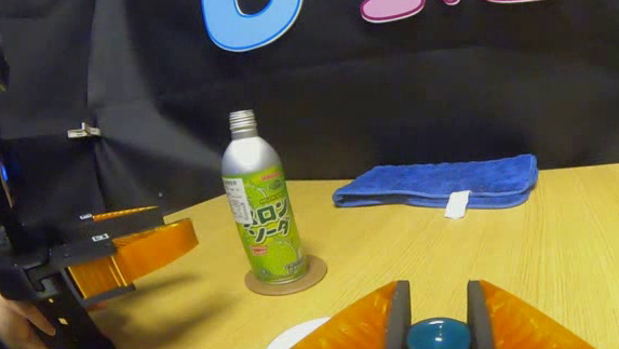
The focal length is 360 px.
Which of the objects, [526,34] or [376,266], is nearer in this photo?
[376,266]

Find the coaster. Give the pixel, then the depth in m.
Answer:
[294,286], 0.371 m

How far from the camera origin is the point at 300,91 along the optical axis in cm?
76.1

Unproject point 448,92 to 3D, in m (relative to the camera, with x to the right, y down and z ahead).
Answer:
(0.263, -0.179, 0.608)

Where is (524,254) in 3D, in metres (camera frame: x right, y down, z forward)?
(0.225, 0.108, 0.318)

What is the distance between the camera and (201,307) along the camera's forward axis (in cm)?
35.3

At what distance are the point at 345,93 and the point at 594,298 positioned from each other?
62.5 centimetres

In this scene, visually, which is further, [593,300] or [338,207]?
[338,207]

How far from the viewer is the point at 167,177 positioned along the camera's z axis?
37.86 inches

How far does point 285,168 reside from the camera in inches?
36.02

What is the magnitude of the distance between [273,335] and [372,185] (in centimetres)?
45.4

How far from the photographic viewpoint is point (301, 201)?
743mm

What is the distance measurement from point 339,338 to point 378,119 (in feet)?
2.129

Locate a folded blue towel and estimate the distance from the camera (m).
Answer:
(440, 180), 0.614 m

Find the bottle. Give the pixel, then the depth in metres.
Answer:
(264, 213), 0.356 metres

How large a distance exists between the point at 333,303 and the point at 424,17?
1.827 feet

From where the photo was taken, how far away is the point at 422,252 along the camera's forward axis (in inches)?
15.67

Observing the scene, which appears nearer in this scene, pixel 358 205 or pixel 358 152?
pixel 358 205

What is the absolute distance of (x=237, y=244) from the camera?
1.785 ft

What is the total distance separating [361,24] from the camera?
0.619 metres
